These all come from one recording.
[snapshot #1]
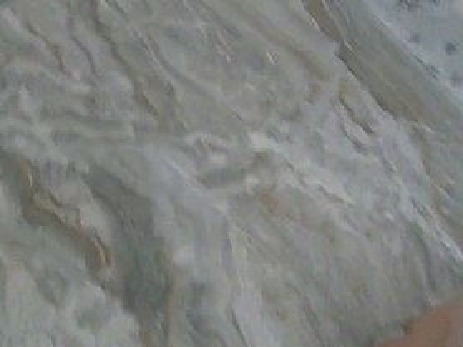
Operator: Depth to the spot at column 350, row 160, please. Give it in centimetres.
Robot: Approximately 46.9 cm
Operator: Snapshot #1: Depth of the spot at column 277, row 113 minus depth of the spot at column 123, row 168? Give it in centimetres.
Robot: Approximately 8.7 cm
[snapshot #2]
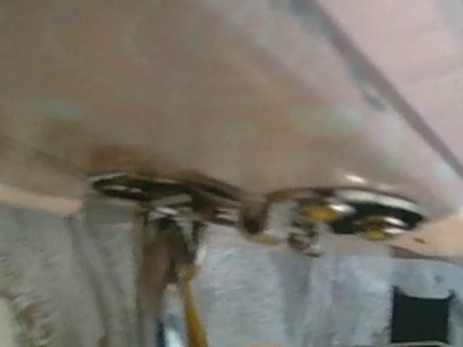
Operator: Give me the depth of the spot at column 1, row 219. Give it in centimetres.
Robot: Approximately 13.5 cm
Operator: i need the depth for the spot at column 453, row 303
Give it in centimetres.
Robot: Approximately 48.2 cm
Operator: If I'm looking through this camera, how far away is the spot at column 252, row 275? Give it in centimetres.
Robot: Approximately 25.6 cm
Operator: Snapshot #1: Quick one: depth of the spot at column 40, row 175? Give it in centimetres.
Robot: Approximately 34.0 cm
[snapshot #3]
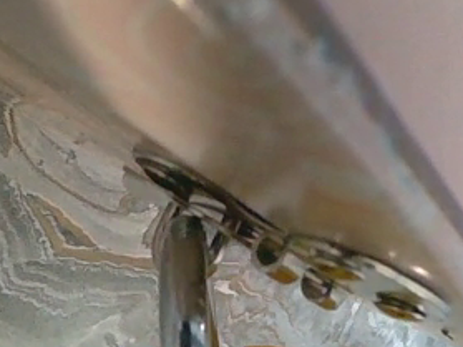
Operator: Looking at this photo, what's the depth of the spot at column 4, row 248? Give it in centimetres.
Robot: Approximately 12.0 cm
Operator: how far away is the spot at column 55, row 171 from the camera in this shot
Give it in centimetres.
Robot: Approximately 12.4 cm
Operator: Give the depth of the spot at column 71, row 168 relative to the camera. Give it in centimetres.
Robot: Approximately 12.6 cm
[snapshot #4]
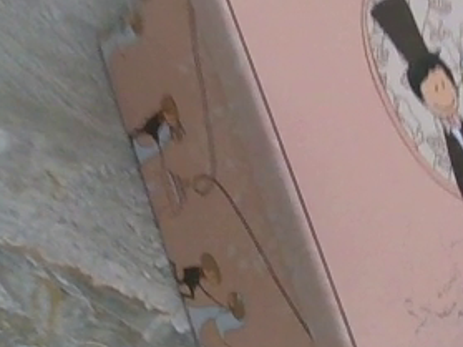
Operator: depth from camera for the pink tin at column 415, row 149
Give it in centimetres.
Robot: Approximately 25.0 cm
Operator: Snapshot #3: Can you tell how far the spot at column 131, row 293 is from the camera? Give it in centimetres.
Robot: Approximately 15.0 cm
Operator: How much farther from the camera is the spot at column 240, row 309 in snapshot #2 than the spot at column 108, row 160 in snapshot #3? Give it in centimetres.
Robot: 11.2 cm
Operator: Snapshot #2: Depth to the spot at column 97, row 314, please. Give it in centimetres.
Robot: Approximately 16.6 cm
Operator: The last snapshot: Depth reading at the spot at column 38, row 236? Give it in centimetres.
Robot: Approximately 24.2 cm
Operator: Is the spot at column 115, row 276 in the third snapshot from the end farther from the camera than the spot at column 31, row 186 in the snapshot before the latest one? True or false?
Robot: True
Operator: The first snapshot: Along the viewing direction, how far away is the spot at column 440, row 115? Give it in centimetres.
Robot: Approximately 55.4 cm
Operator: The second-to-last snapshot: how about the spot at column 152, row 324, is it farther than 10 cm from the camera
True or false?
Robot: True
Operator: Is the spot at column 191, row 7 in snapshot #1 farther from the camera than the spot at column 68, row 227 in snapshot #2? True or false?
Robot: True
